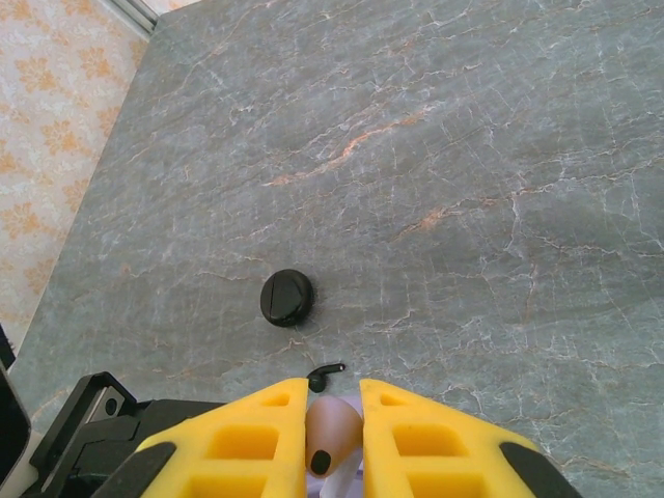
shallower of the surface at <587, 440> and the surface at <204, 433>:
the surface at <204, 433>
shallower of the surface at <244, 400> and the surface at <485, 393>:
the surface at <244, 400>
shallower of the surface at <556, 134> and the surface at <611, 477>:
the surface at <611, 477>
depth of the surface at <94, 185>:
601 mm
